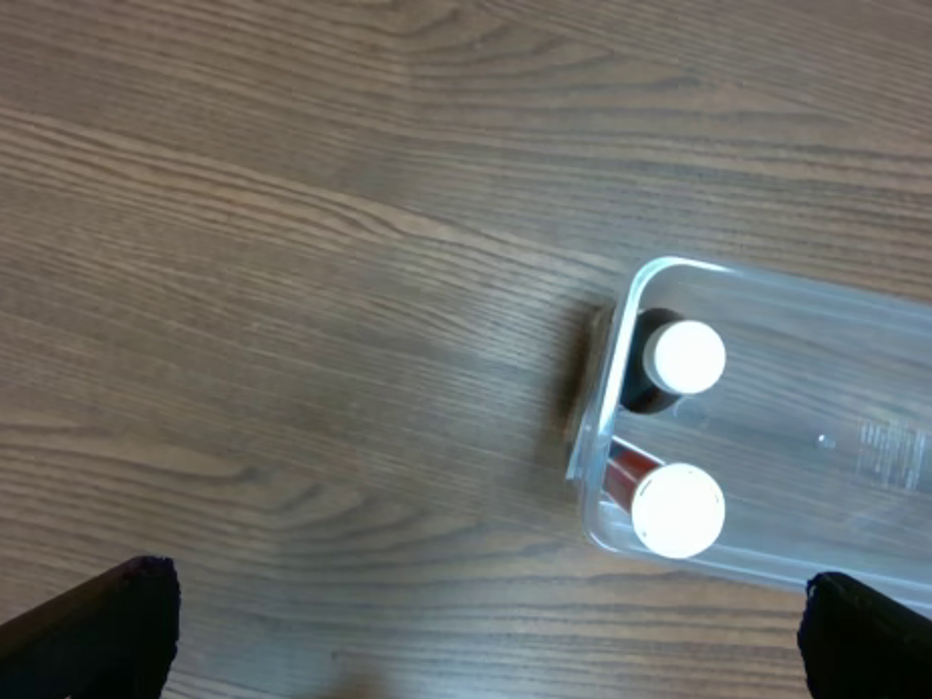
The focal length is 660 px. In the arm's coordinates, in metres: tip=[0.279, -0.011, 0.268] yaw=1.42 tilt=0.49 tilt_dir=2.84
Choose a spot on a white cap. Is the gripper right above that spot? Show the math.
White cap: pixel (679, 504)
Spot straight below the gripper: (448, 438)
Offset right in the image ~ 0.081 m
Offset up in the image ~ -0.012 m
Image right, in the arm's axes = (cos(yaw), sin(yaw)) = (cos(1.42), sin(1.42)) = (0.150, 0.989)
Image up, in the arm's axes = (-sin(yaw), cos(yaw)) = (-0.989, 0.150)
Move = offset right * image right + offset up * image up = 0.081 * (0.150, 0.989) + (-0.012) * (-0.989, 0.150) = (0.024, 0.078) m
Target = tip + move = (0.279, -0.011) + (0.024, 0.078) = (0.303, 0.067) m
Length of the move = sqrt(0.024**2 + 0.078**2) = 0.082 m
Lined up (within 0.02 m)? 0.082 >= 0.02, so no
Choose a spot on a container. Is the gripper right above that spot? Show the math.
Container: pixel (876, 436)
Spot straight below the gripper: (448, 438)
Offset right in the image ~ 0.254 m
Offset up in the image ~ 0.001 m
Image right, in the arm's axes = (cos(yaw), sin(yaw)) = (cos(1.42), sin(1.42)) = (0.150, 0.989)
Image up, in the arm's axes = (-sin(yaw), cos(yaw)) = (-0.989, 0.150)
Move = offset right * image right + offset up * image up = 0.254 * (0.150, 0.989) + 0.001 * (-0.989, 0.150) = (0.037, 0.251) m
Target = tip + move = (0.279, -0.011) + (0.037, 0.251) = (0.316, 0.240) m
Length of the move = sqrt(0.037**2 + 0.251**2) = 0.254 m
Lined up (within 0.02 m)? 0.254 >= 0.02, so no
